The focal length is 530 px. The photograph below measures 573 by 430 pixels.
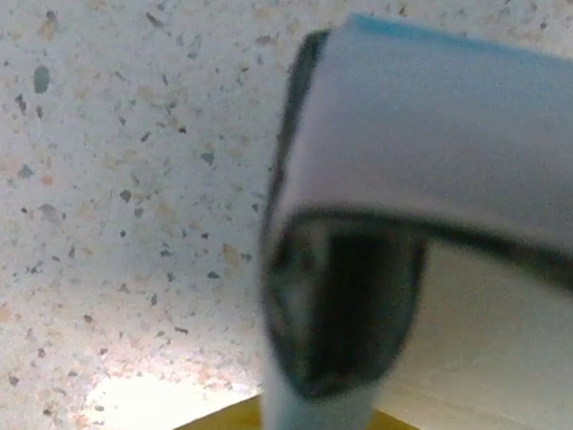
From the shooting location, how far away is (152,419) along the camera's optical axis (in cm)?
12.6

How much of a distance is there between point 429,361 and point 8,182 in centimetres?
10.2

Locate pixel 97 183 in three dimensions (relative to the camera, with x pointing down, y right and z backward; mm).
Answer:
(-7, -41, -116)

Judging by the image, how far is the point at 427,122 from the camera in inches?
3.84

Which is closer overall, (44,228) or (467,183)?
(467,183)

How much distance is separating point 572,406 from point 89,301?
0.382 feet

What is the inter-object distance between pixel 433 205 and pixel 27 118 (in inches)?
3.35

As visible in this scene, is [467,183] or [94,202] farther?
[94,202]

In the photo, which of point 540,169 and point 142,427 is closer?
point 540,169

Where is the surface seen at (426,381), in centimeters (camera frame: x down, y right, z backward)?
(3.9, 3.3, -12.3)

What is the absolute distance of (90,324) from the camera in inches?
4.77

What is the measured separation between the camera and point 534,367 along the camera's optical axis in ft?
0.40

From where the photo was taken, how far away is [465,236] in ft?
0.33

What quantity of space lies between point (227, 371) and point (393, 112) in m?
0.07

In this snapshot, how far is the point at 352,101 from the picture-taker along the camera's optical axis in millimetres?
99

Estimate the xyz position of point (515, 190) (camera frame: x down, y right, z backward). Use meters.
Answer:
(-0.004, 0.042, -0.096)

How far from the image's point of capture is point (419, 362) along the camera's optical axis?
0.12 meters

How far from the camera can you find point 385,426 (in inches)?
2.96

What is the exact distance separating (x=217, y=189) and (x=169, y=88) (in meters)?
0.02

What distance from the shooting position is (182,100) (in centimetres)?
11.5
